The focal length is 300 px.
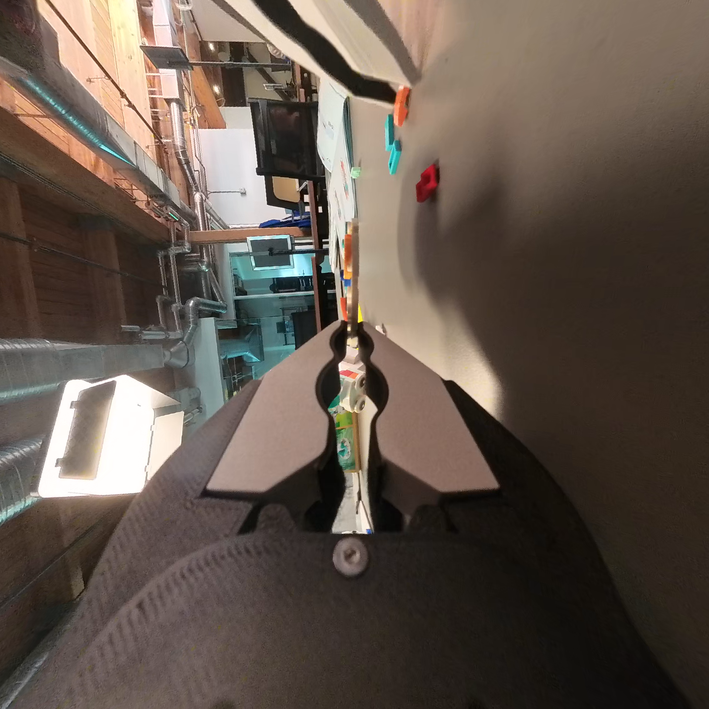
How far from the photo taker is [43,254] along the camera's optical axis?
309.7cm

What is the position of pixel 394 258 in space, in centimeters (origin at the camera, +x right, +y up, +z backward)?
(2.7, 6.4, -19.8)

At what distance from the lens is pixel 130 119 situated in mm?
4241

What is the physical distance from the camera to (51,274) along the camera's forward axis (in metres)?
3.172

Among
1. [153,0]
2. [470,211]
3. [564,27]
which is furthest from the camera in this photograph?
[153,0]

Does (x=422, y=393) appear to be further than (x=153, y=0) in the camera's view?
No

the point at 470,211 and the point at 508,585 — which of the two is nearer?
the point at 508,585

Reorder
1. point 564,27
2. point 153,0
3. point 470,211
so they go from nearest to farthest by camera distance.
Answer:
point 564,27 < point 470,211 < point 153,0

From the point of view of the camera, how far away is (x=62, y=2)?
3.338 meters

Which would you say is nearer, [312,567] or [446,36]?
[312,567]

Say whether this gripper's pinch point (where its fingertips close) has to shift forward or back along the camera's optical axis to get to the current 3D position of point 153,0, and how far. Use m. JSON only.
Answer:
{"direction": "forward", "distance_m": 4.647}

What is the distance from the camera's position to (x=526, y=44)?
2.78 inches

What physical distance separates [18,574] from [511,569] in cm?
427.3

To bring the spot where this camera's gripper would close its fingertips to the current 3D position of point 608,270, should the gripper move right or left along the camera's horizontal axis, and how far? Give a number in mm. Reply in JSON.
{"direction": "right", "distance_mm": 48}

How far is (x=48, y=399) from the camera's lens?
2.766 m

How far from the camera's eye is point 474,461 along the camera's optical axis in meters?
0.071

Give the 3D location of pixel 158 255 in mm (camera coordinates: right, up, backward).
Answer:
(-3088, 1566, -4698)

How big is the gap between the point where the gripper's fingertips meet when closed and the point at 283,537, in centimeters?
11.1

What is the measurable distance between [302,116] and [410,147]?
2338mm

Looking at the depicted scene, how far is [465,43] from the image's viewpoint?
0.095 metres

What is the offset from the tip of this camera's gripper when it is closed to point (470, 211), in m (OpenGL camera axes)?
(0.039, 0.033, 0.051)

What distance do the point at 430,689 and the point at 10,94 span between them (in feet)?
14.471

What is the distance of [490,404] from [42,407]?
155.92 inches

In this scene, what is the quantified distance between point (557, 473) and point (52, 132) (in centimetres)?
493.5

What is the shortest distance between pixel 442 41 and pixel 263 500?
0.529 feet

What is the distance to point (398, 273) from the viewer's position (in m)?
0.192

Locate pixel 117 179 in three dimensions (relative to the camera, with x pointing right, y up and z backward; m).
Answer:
(-3.263, 2.410, -4.091)
